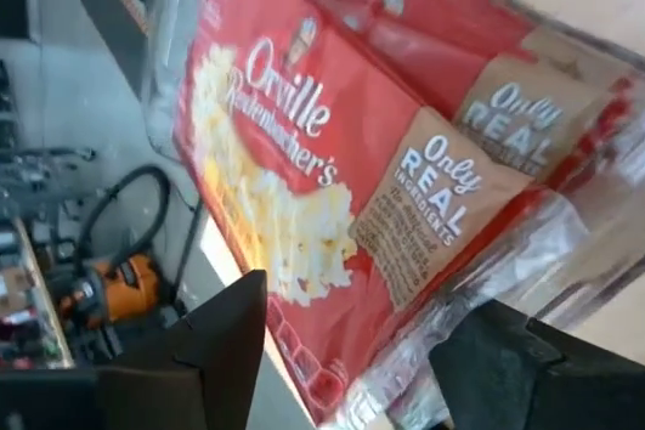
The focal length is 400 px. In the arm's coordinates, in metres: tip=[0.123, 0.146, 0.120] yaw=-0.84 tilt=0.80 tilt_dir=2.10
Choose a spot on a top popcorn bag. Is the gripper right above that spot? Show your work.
Top popcorn bag: pixel (354, 193)
Where the gripper would land: (358, 284)
Error right in the image ≈ -0.003 m
Error up in the image ≈ 0.027 m
Image right, in the arm's axes = (cos(yaw), sin(yaw)) = (cos(-0.84), sin(-0.84)) = (0.667, -0.745)
Image up, in the arm's axes = (-sin(yaw), cos(yaw)) = (0.745, 0.667)
Move = error right · image right + error up · image up = -0.003 · (0.667, -0.745) + 0.027 · (0.745, 0.667) = (0.018, 0.020) m
Target = tip + move = (0.123, 0.146) + (0.018, 0.020) = (0.141, 0.166) m
Length of the move = √(0.018² + 0.020²) = 0.027 m
Lined up (within 0.02 m)? 0.027 ≥ 0.02, so no
